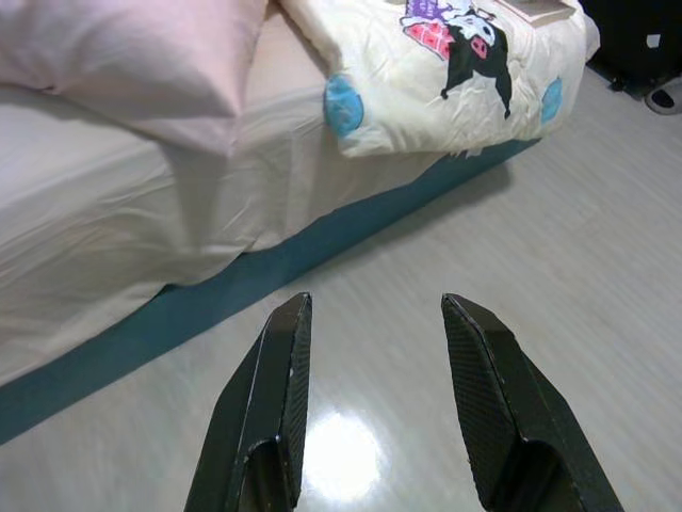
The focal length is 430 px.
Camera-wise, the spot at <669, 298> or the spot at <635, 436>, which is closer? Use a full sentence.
Comparing how far the spot at <669, 298> and the spot at <635, 436> are from the camera, the nearer is the spot at <635, 436>.

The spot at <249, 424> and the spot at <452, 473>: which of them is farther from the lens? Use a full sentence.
Of the spot at <249, 424> and the spot at <452, 473>, the camera is farther from the spot at <452, 473>.

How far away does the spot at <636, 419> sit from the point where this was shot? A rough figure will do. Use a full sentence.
Relative to the camera, the spot at <636, 419> sits at a depth of 88cm.

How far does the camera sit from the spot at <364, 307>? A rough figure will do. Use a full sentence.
The z-distance from the camera to the spot at <364, 307> is 94cm.

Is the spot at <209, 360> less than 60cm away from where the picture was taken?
No

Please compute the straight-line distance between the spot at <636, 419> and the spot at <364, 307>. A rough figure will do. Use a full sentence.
The distance of the spot at <636, 419> from the spot at <364, 307> is about 60cm.

